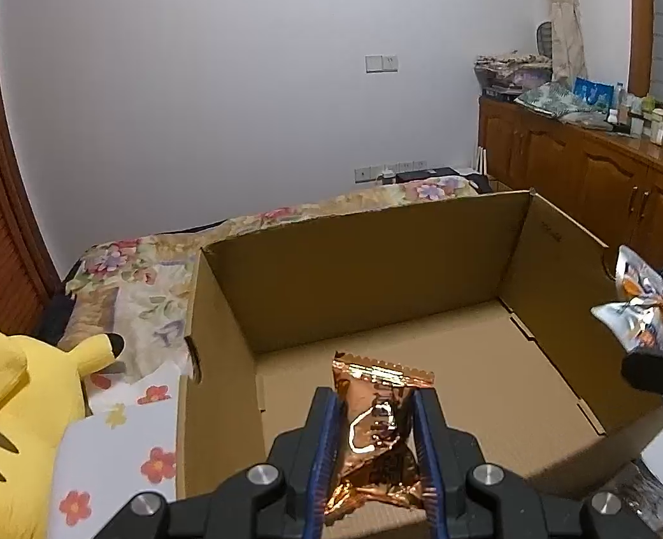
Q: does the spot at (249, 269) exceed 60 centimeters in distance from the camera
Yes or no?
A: no
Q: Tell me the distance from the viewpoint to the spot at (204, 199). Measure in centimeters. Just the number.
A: 192.6
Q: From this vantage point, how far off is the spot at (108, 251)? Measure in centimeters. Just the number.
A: 111.4
